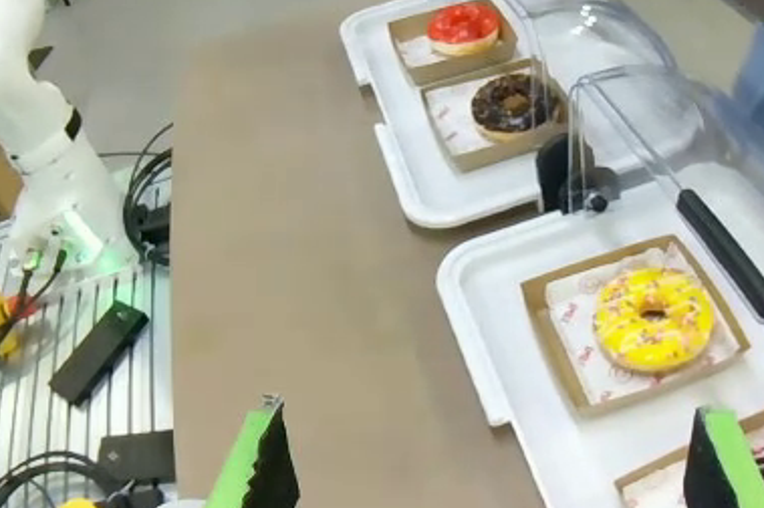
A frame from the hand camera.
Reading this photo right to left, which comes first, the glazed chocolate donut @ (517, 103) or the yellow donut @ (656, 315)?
The yellow donut
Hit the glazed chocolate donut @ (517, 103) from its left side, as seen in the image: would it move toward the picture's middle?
No
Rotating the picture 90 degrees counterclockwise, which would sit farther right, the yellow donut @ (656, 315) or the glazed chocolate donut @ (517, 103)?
The yellow donut
